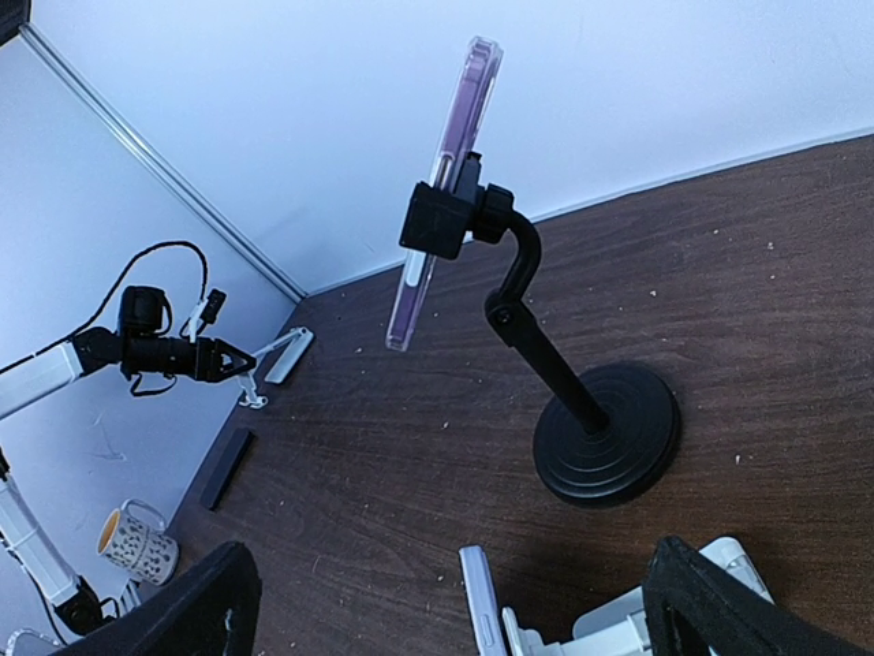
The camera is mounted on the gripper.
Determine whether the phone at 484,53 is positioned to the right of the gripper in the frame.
Yes

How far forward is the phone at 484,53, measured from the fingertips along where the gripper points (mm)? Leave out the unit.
115

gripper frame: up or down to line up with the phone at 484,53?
up

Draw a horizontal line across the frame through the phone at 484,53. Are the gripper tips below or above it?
Below

